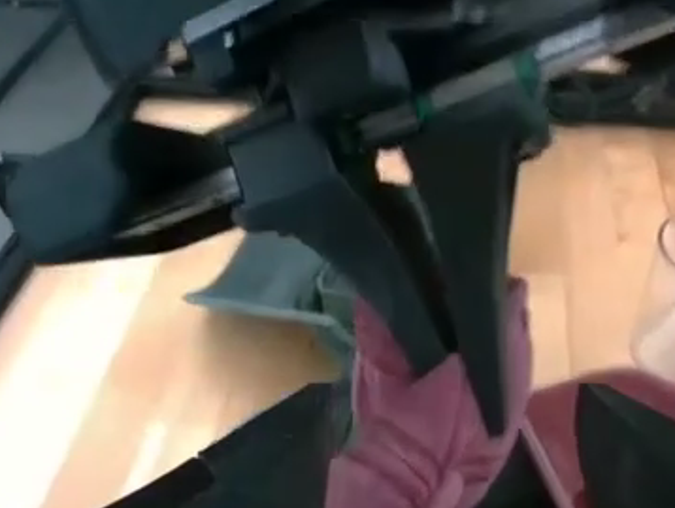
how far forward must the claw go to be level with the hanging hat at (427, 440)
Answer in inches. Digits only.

1.3

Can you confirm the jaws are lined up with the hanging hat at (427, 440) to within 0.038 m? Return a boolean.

true

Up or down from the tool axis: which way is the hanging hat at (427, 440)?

down

